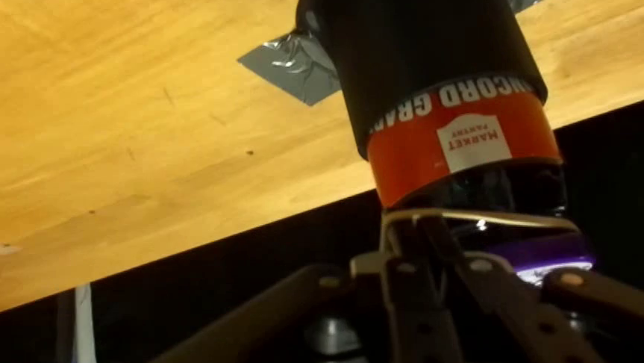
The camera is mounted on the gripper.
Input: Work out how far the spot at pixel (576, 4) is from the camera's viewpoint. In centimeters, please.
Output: Roughly 29.3 centimeters
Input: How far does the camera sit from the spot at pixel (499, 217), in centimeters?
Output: Roughly 18.5 centimeters
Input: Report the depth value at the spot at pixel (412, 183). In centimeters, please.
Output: Roughly 20.0 centimeters
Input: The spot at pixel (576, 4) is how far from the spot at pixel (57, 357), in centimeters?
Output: Roughly 79.7 centimeters
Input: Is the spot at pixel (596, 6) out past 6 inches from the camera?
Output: Yes
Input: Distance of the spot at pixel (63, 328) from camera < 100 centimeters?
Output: Yes
